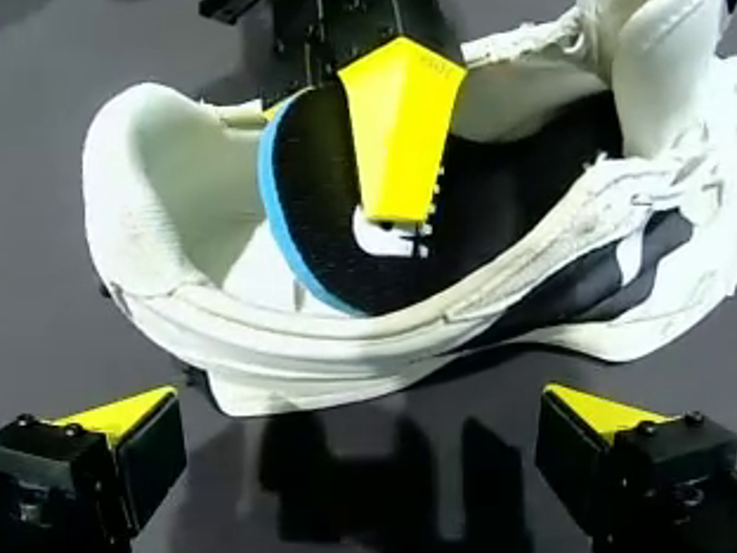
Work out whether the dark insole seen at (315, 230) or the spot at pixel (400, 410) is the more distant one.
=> spot at pixel (400, 410)
